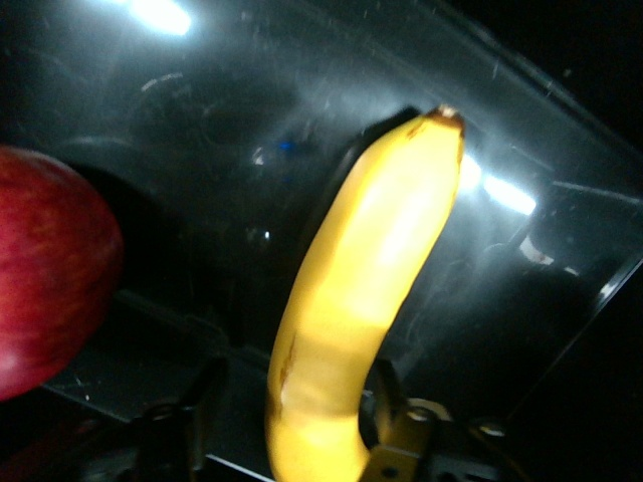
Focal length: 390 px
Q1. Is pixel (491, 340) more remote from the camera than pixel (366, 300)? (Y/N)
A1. Y

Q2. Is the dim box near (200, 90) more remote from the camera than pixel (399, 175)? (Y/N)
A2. Y

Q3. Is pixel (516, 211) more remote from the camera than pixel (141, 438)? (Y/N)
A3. Y

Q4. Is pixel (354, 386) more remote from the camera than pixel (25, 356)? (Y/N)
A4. Y

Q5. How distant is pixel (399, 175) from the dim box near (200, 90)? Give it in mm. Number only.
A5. 80

